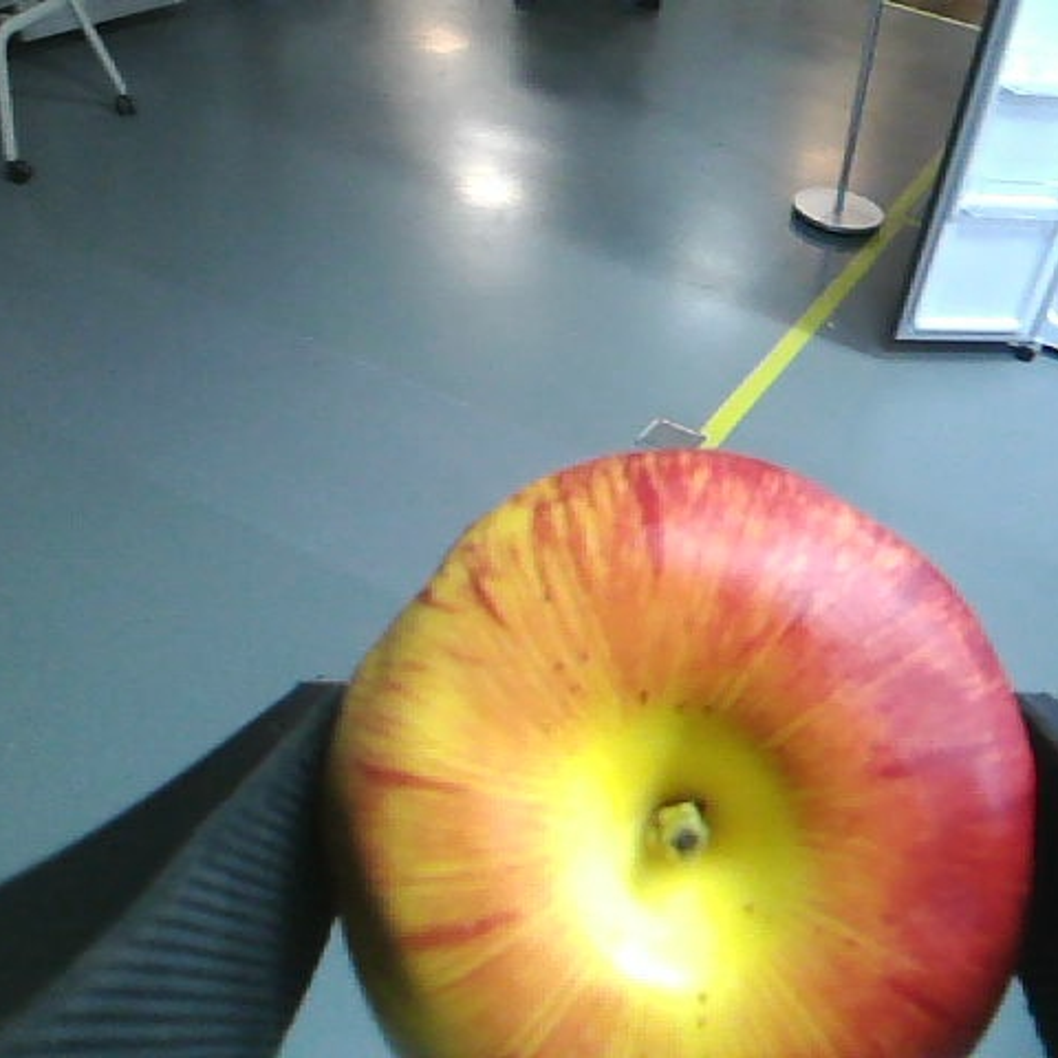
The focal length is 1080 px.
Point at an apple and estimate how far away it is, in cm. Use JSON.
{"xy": [679, 765], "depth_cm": 10.4}
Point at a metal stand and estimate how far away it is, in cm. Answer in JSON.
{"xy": [827, 208], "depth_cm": 319.3}
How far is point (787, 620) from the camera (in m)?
0.103
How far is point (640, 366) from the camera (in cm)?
243.2
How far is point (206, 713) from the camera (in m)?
1.558
